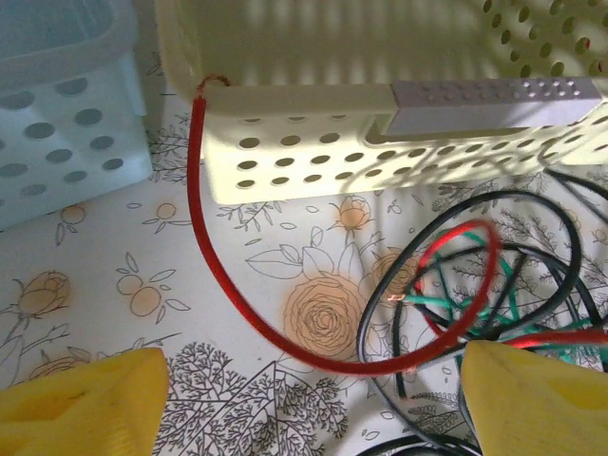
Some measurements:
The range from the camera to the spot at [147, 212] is 169 millimetres.
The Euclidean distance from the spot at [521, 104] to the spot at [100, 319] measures 174 millimetres.
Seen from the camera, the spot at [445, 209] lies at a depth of 201 millimetres.
